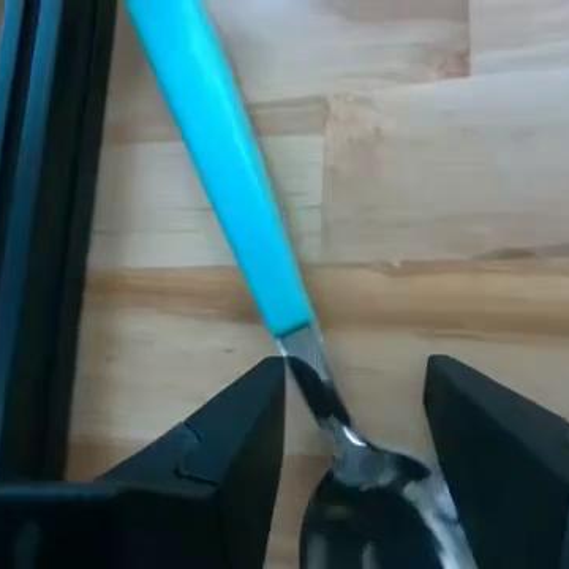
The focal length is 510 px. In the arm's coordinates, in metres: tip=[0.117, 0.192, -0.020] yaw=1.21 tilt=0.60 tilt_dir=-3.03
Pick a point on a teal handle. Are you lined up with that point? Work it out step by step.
Teal handle: pixel (223, 174)
Spot straight below the gripper: (360, 378)
Offset right in the image ~ -0.021 m
Offset up in the image ~ 0.039 m
Image right, in the arm's axes = (cos(yaw), sin(yaw)) = (cos(1.21), sin(1.21)) = (0.353, 0.936)
Image up, in the arm's axes = (-sin(yaw), cos(yaw)) = (-0.936, 0.353)
Move = offset right * image right + offset up * image up = -0.021 * (0.353, 0.936) + 0.039 * (-0.936, 0.353) = (-0.044, -0.006) m
Target = tip + move = (0.117, 0.192) + (-0.044, -0.006) = (0.073, 0.186) m
Length of the move = sqrt((-0.044)**2 + (-0.006)**2) = 0.044 m
Lined up (within 0.02 m)? 0.044 >= 0.02, so no
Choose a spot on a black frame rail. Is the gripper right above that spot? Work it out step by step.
Black frame rail: pixel (13, 237)
Spot straight below the gripper: (360, 378)
Offset right in the image ~ -0.074 m
Offset up in the image ~ 0.032 m
Image right, in the arm's axes = (cos(yaw), sin(yaw)) = (cos(1.21), sin(1.21)) = (0.353, 0.936)
Image up, in the arm's axes = (-sin(yaw), cos(yaw)) = (-0.936, 0.353)
Move = offset right * image right + offset up * image up = -0.074 * (0.353, 0.936) + 0.032 * (-0.936, 0.353) = (-0.056, -0.058) m
Target = tip + move = (0.117, 0.192) + (-0.056, -0.058) = (0.061, 0.134) m
Length of the move = sqrt((-0.056)**2 + (-0.058)**2) = 0.081 m
Lined up (within 0.02 m)? 0.081 >= 0.02, so no
